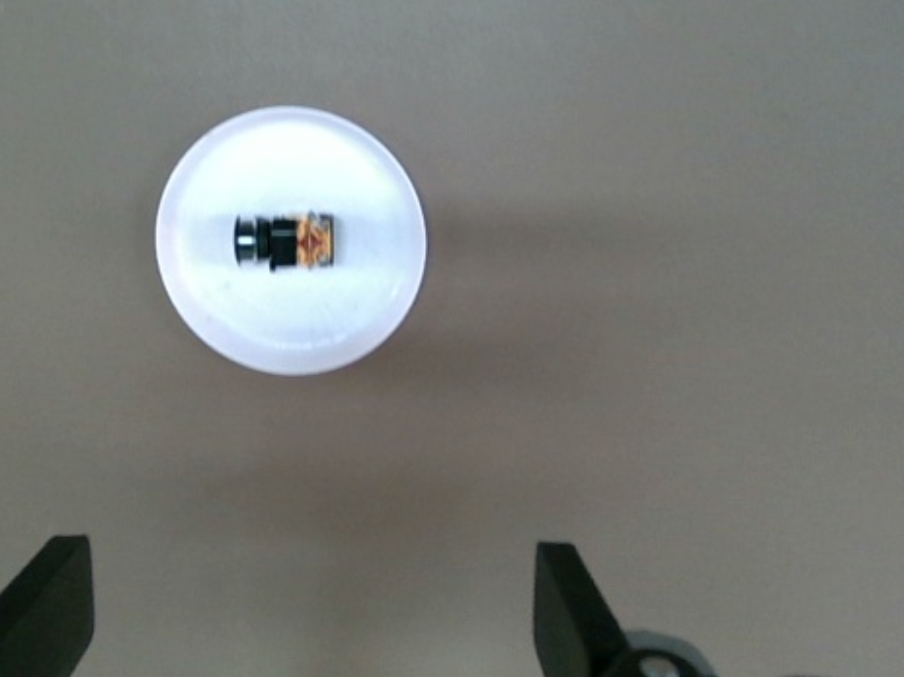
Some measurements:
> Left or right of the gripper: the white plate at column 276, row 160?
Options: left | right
left
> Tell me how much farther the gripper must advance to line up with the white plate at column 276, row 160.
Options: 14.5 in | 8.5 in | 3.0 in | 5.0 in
14.5 in
